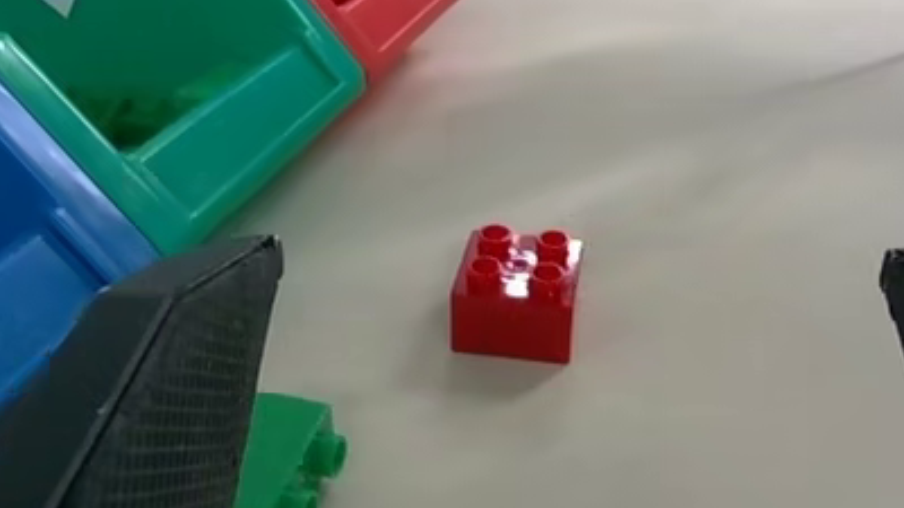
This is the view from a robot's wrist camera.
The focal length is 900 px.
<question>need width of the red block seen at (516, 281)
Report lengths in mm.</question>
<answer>31 millimetres.</answer>
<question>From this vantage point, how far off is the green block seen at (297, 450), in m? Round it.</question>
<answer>0.18 metres.</answer>
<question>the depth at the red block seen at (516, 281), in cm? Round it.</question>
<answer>23 centimetres.</answer>
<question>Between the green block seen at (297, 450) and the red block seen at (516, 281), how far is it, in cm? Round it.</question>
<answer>7 centimetres.</answer>
